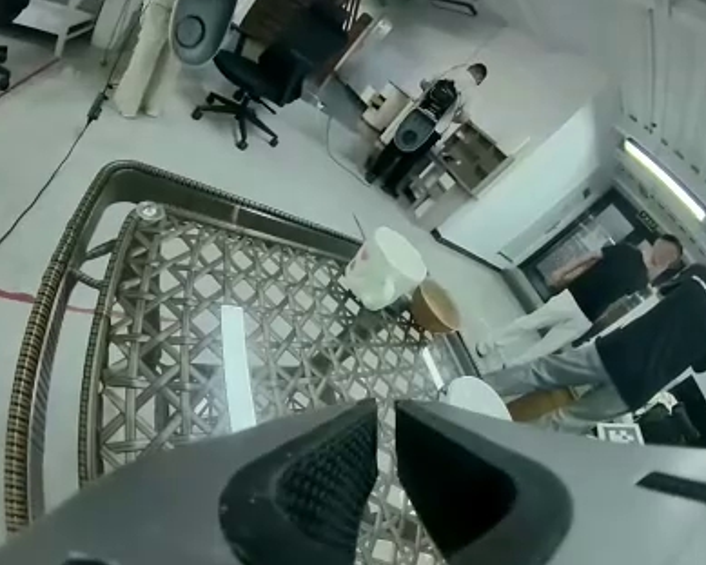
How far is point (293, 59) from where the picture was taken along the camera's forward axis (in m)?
1.366

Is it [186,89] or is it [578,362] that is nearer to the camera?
[578,362]

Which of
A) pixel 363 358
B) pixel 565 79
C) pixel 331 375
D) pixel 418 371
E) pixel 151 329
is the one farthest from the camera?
pixel 565 79

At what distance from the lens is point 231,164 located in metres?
1.552

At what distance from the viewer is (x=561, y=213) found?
11.989ft

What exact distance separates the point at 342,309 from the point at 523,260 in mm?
5304

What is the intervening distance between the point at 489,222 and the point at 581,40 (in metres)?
2.465

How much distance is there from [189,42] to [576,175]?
4.340 metres

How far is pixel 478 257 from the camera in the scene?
3.946m

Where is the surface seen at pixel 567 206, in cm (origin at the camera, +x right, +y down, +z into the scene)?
(339.3, -118.9, 350.2)

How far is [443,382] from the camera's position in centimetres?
43.0

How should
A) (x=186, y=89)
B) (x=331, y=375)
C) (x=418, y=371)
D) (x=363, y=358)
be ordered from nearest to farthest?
(x=331, y=375) → (x=363, y=358) → (x=418, y=371) → (x=186, y=89)

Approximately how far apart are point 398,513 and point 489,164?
3.264 metres

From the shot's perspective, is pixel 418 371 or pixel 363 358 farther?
pixel 418 371

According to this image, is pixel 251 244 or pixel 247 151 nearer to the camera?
pixel 251 244

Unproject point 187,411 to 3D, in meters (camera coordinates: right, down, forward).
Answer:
(-0.135, 0.105, 0.198)

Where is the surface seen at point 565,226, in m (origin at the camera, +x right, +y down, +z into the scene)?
(3.752, -0.967, 3.968)

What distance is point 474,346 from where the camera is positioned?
218.8cm

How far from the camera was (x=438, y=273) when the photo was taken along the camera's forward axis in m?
2.620

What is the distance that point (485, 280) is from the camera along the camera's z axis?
143.75 inches

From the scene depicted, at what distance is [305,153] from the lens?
2.326m

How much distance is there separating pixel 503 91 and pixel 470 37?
1454 millimetres

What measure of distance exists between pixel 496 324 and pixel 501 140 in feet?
7.027
